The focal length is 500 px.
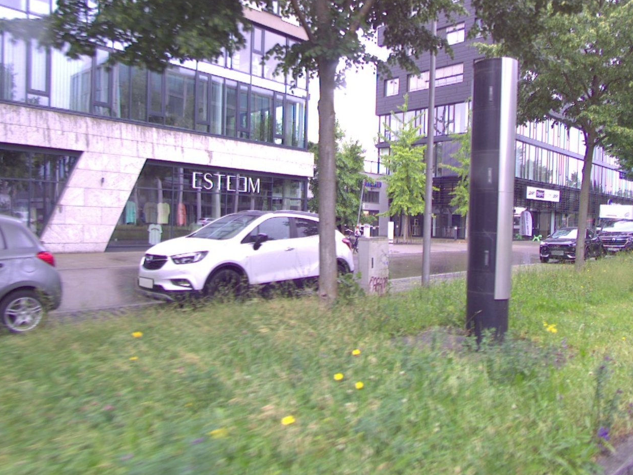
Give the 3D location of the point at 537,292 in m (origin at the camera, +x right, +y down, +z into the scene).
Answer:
(3.99, 0.96, 9.15)

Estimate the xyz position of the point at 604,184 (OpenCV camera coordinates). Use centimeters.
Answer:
(3210, -564, 5604)

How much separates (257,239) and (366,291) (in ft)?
6.41

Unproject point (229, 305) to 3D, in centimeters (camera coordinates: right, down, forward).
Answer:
(-112, 84, 652)

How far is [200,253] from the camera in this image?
7.67 metres

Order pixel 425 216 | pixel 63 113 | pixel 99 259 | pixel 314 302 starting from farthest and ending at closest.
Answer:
pixel 63 113 > pixel 99 259 > pixel 425 216 > pixel 314 302

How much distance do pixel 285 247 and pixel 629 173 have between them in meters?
29.8

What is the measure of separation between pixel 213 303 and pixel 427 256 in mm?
5329

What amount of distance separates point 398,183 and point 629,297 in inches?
897

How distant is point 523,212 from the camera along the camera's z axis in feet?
139

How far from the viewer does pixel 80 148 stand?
17117 millimetres

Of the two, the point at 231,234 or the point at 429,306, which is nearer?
the point at 429,306

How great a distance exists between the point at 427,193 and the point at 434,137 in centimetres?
114

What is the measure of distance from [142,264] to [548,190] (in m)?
41.8

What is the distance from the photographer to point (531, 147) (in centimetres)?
4349

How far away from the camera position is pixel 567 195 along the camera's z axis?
47.5 metres

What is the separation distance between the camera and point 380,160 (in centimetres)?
4498

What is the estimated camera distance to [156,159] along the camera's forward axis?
1919 centimetres

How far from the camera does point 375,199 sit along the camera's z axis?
45339 mm

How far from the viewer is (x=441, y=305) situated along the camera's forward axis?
23.4ft

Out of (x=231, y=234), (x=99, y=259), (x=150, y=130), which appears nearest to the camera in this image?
(x=231, y=234)

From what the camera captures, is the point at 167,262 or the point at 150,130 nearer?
the point at 167,262
